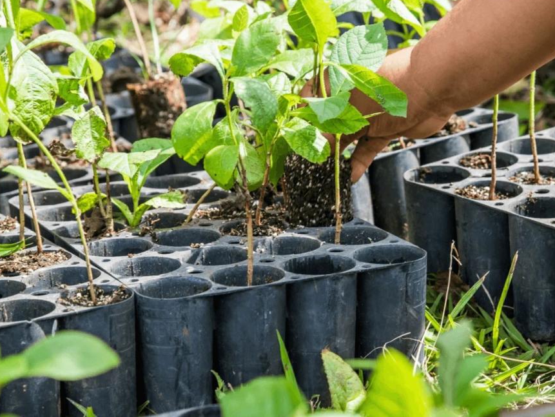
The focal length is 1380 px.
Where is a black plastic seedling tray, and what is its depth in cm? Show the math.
Location: (245, 315)
Edge pixels: (10, 203), (423, 312)
Apparent size = √((423 − 10)² + (312 − 203)²) = 427 px
Actual size ≈ 32.6 cm
Depth = focal length × actual size ÷ apparent size = 1380 × 32.6 ÷ 427 = 105.4 cm
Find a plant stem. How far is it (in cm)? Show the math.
Location: (70, 198)
Edge pixels: (14, 115), (95, 301)
Apparent size = √((95 − 14)² + (301 − 115)²) = 203 px
Actual size ≈ 14.1 cm
Depth = focal length × actual size ÷ apparent size = 1380 × 14.1 ÷ 203 = 95.9 cm
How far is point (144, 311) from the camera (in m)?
1.014
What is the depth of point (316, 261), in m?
1.094
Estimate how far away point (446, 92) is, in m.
1.081
